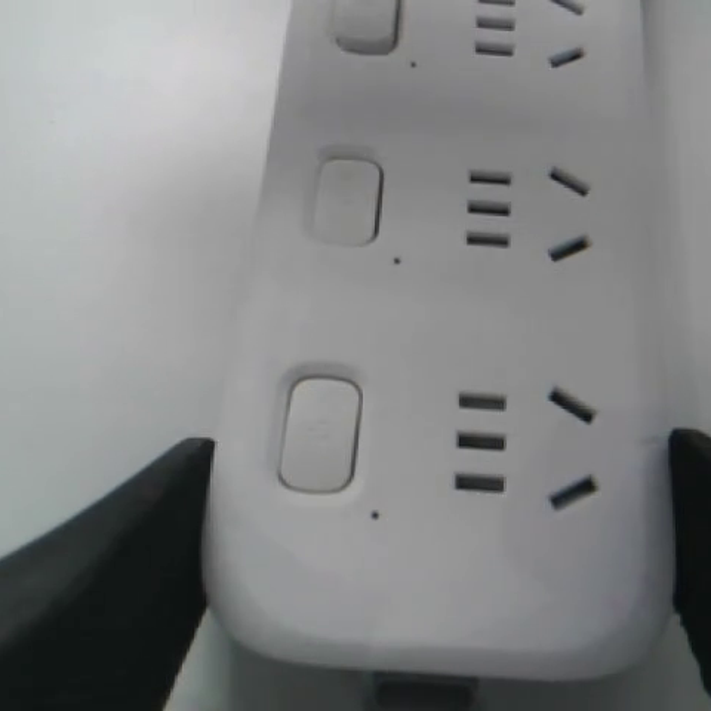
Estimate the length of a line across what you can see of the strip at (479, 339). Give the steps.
Actual span ≈ 6.5 cm
Edges: (236, 339), (653, 339)
Apparent span = 653 − 236 = 417 px
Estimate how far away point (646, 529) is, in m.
0.10
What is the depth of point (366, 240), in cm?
11.8
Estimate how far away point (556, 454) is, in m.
0.11
